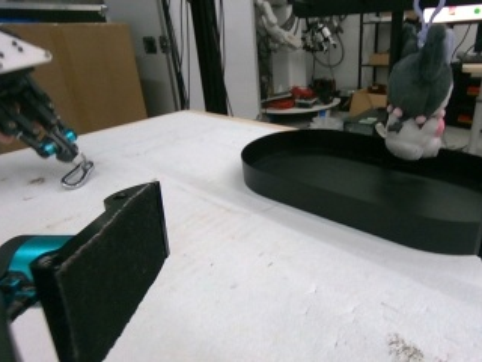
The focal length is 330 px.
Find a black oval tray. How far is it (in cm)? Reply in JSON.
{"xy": [332, 172], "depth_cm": 39.0}
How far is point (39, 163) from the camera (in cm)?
47.5
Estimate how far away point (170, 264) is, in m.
0.25
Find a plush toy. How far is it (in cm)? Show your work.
Location: (420, 80)
Edge pixels: (404, 159), (428, 30)
Span in pixels = √((428 − 404)² + (159 − 30)²) = 131 px
True span ≈ 12.2 cm
Depth = focal length × true span ÷ span in pixels = 330 × 12.2 ÷ 131 = 30.7 cm
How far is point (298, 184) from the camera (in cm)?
30.3
